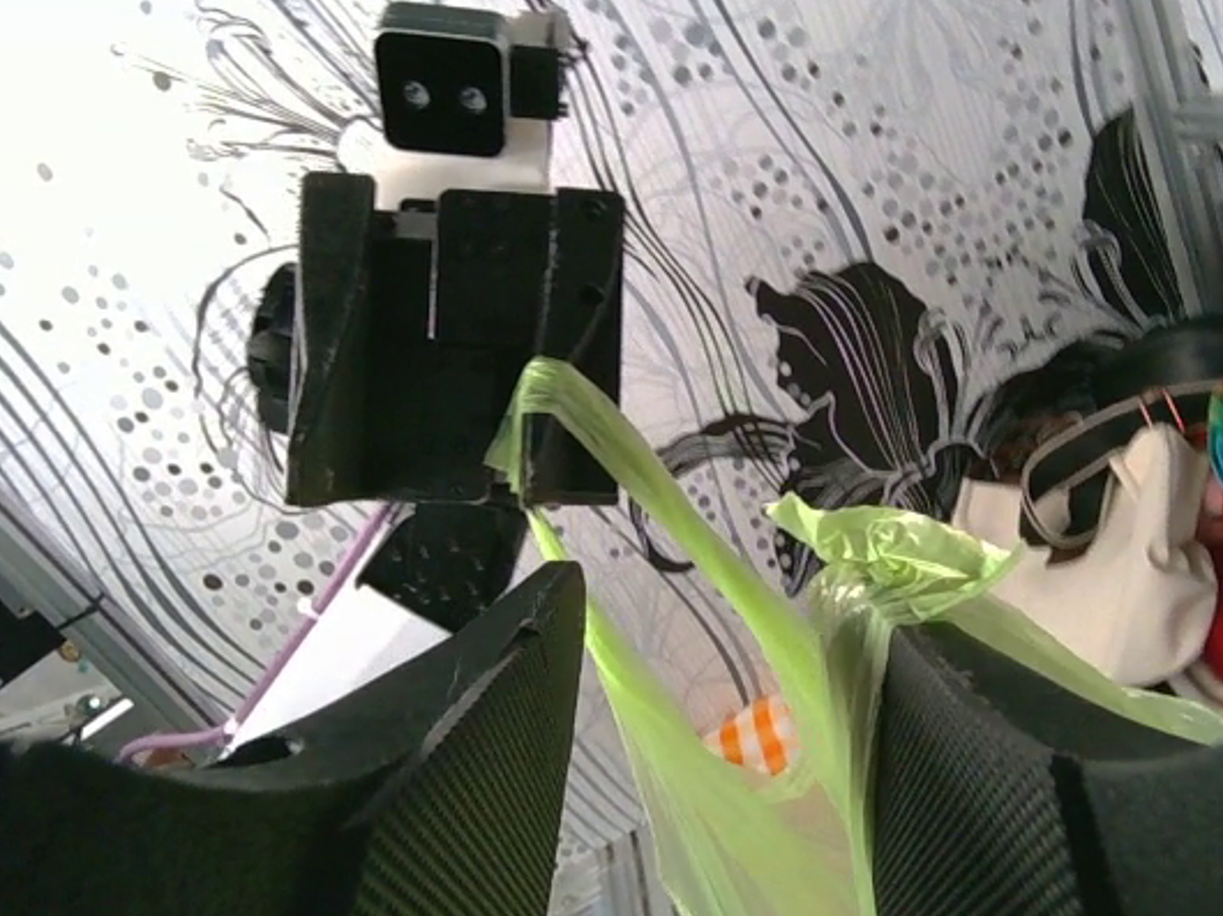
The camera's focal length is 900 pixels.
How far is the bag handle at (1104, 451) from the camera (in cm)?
79.0
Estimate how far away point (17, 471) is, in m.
0.727
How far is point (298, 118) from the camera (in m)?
0.681
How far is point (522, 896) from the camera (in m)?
0.102
